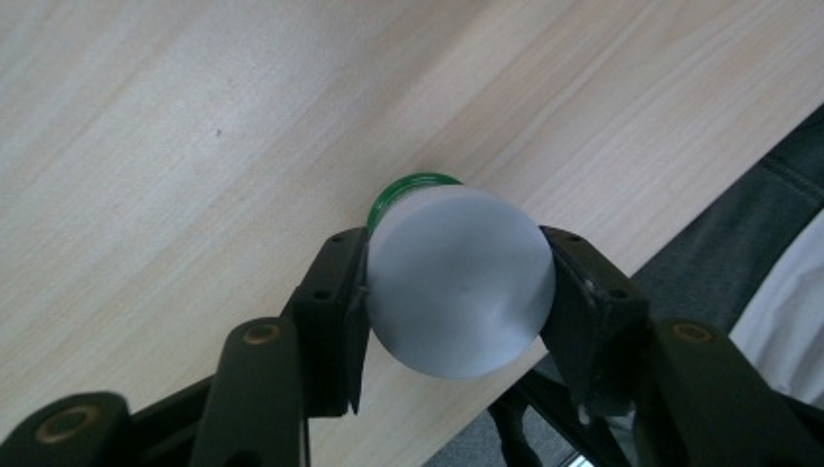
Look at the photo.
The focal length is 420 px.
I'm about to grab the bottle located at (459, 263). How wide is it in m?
Somewhere near 0.039 m.
